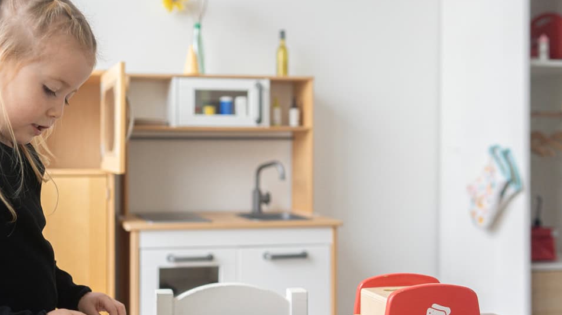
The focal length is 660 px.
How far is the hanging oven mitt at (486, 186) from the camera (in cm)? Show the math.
Edges: (497, 144), (480, 228)
Actual span: about 36.6 cm
Apparent span = sqrt((497 - 480)^2 + (228 - 144)^2) = 86 px
Distance = focal length * actual span / apparent span = 660 * 36.6 / 86 = 280.9 cm
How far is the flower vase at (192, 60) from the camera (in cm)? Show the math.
Edges: (191, 45), (191, 75)
Actual span: about 13.1 cm
Apparent span = 75 - 45 = 30 px
Distance = focal length * actual span / apparent span = 660 * 13.1 / 30 = 288.2 cm
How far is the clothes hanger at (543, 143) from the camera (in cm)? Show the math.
Edges: (540, 131), (540, 156)
Actual span: about 11.8 cm
Apparent span = 156 - 131 = 25 px
Distance = focal length * actual span / apparent span = 660 * 11.8 / 25 = 311.5 cm
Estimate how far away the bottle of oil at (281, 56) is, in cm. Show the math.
Edges: (282, 29), (282, 76)
Actual span: about 21.2 cm
Apparent span = 76 - 29 = 47 px
Distance = focal length * actual span / apparent span = 660 * 21.2 / 47 = 297.7 cm
